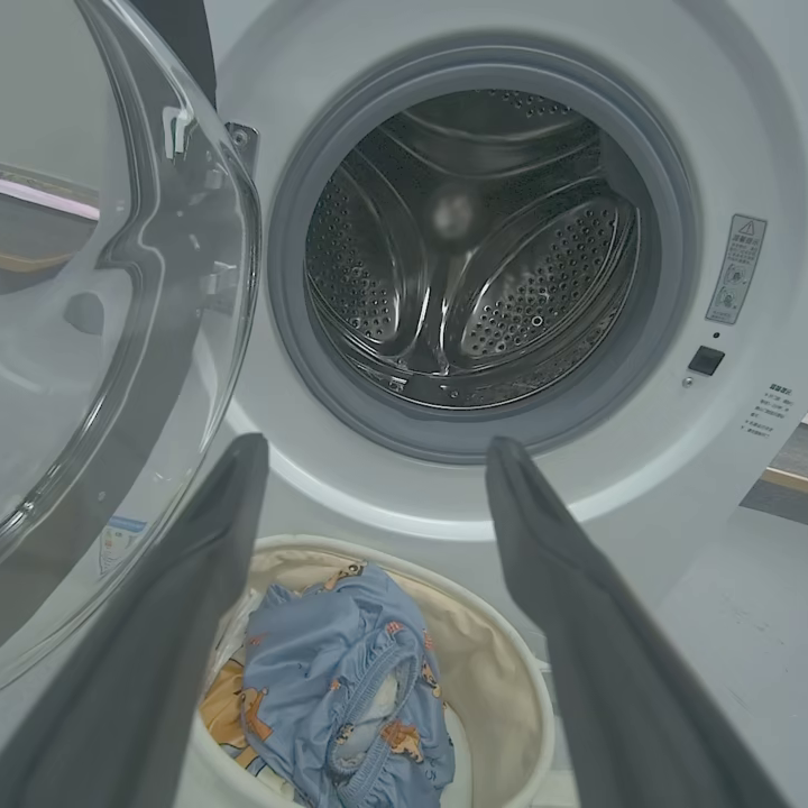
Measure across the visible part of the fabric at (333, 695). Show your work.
Real span ≈ 16.3 cm
Endpoints: (243, 713), (437, 676)
Span in pixels = √((437 − 243)² + (713 − 676)²) = 197 px
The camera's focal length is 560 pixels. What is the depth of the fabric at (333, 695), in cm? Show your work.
Distance = focal length × real span ÷ span in pixels = 560 × 16.3 ÷ 197 = 46.3 cm
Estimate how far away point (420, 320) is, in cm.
86.3
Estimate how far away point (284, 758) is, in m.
0.42
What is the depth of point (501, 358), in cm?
87.7
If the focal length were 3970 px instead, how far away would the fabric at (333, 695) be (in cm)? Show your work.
Distance = focal length × real span ÷ span in pixels = 3970 × 16.3 ÷ 197 = 328.5 cm
